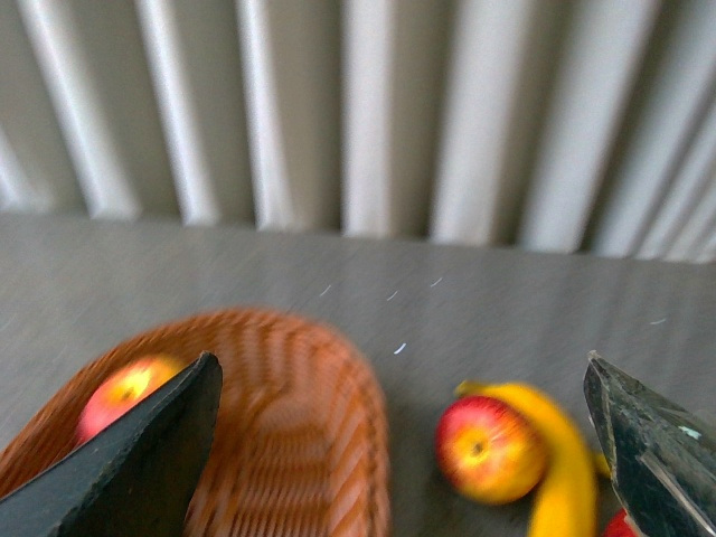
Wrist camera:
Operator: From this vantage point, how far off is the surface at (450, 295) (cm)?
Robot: 49.7 centimeters.
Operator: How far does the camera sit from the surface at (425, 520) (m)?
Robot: 0.297 meters.
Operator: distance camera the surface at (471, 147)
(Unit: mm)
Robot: 537 millimeters.
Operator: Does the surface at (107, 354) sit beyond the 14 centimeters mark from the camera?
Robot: Yes.
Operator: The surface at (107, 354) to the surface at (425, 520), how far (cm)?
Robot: 25.0 centimeters.
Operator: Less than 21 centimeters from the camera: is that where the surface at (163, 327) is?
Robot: No.
